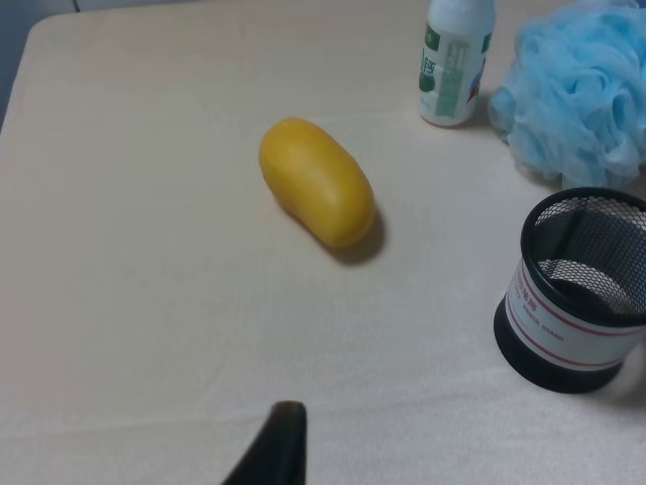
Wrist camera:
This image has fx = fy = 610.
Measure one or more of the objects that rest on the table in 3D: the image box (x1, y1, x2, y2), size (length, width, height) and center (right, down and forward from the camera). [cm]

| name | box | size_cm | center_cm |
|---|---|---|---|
| yellow mango | [259, 118, 375, 248] | [10.1, 5.3, 5.4] | [-0.4, -3.6, 43.9] |

